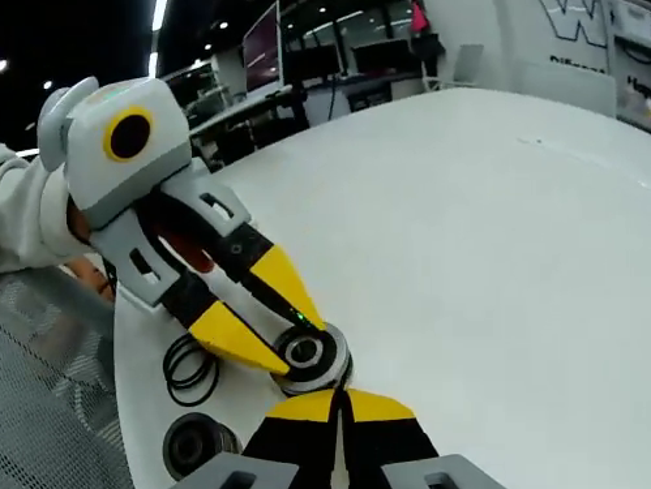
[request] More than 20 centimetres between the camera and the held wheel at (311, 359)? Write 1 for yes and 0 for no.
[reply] 0
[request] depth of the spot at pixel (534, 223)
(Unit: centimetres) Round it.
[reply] around 18 centimetres
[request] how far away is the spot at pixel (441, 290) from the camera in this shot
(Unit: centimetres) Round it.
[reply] around 16 centimetres
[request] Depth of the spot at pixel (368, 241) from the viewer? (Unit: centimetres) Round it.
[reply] around 22 centimetres
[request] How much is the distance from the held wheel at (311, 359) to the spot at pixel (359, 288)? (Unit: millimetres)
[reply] around 68 millimetres
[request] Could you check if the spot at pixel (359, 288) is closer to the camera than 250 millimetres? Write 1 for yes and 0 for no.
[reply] 1
